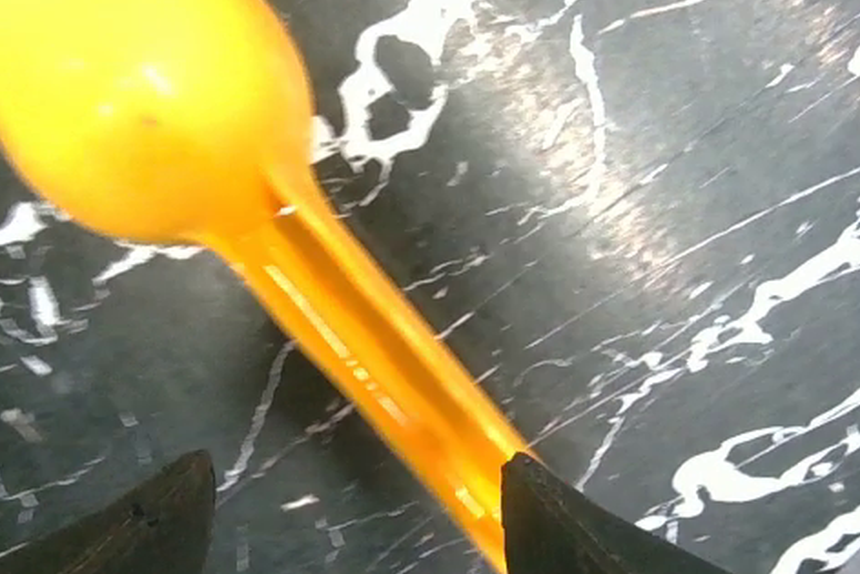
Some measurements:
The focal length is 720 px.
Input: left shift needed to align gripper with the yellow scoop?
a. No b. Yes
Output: b. Yes
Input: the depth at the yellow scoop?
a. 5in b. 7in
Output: a. 5in
